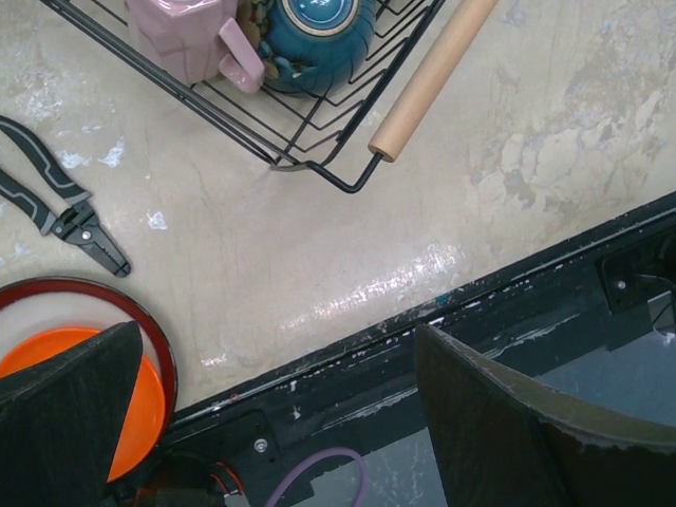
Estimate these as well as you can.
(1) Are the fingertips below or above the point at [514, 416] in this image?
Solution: above
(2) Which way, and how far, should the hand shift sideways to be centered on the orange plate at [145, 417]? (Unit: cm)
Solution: left: 13.6 cm
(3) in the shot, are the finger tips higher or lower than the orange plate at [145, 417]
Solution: higher
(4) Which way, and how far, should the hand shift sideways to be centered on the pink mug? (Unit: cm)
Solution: left: 6.8 cm
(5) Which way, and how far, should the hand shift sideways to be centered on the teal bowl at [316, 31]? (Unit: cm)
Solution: right: 2.1 cm
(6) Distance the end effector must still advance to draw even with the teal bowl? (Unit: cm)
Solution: roughly 27.3 cm
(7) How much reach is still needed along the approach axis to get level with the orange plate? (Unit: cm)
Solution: roughly 9.0 cm
